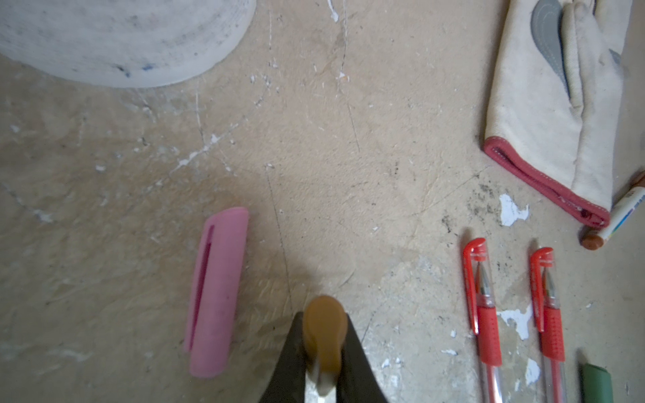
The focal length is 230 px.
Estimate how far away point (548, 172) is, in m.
0.16
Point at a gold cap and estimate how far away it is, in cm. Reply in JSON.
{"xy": [321, 314], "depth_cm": 6.0}
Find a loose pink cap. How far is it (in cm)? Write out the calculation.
Pixel: (216, 293)
Endpoints: (191, 288), (237, 295)
Apparent size = sqrt((237 - 191)^2 + (295 - 288)^2) = 47 px
True size ≈ 1.7 cm
Distance from the camera = focal length * true size / apparent size = 230 * 1.7 / 47 = 8.3 cm
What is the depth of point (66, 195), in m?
0.08
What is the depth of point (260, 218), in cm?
10.3
